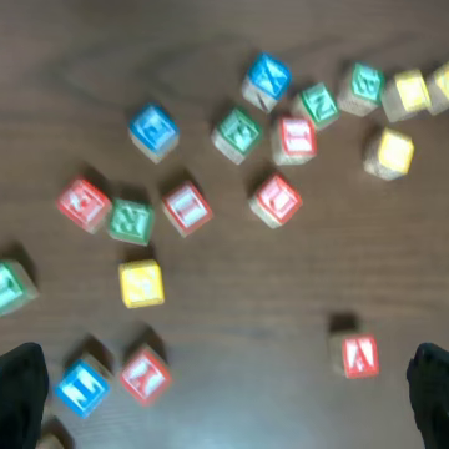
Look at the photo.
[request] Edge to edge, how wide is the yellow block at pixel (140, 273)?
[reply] That'd be about 32 mm.
